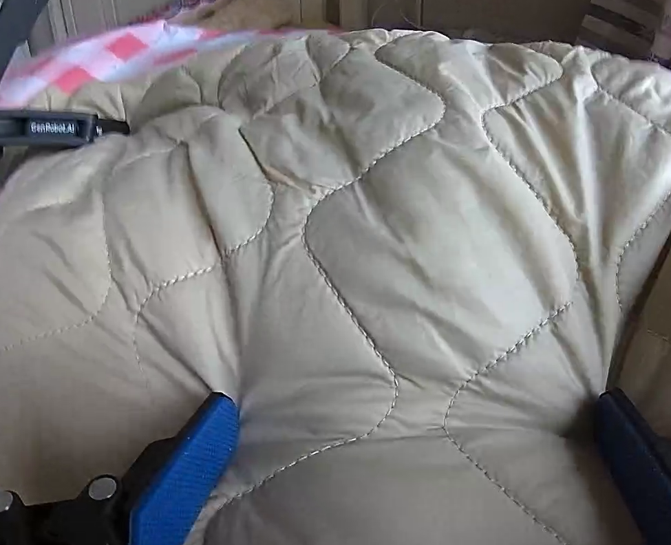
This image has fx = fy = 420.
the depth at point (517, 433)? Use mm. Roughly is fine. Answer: roughly 97 millimeters
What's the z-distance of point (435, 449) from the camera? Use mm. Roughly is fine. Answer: roughly 99 millimeters
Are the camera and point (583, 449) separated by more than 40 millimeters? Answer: yep
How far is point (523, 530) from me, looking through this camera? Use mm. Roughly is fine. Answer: roughly 77 millimeters
